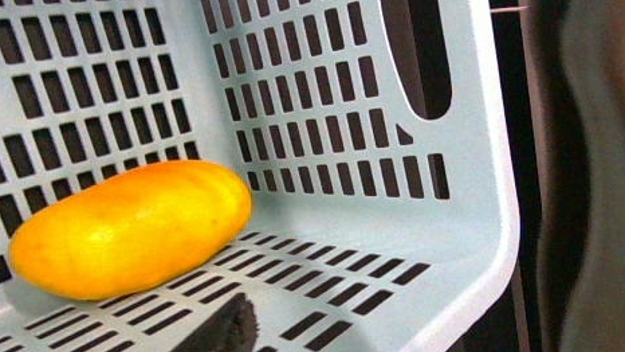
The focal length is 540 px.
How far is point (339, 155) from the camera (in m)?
0.301
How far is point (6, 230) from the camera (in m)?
0.267
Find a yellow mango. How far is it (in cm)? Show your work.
Pixel: (146, 226)
Edge pixels: (26, 280), (242, 182)
Span in pixels = sqrt((242 - 26)^2 + (280 - 182)^2) = 237 px
True span ≈ 11.5 cm
Distance = focal length * true span / span in pixels = 540 * 11.5 / 237 = 26.2 cm
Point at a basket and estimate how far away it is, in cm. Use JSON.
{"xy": [120, 28], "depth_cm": 30.5}
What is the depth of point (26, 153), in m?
0.271
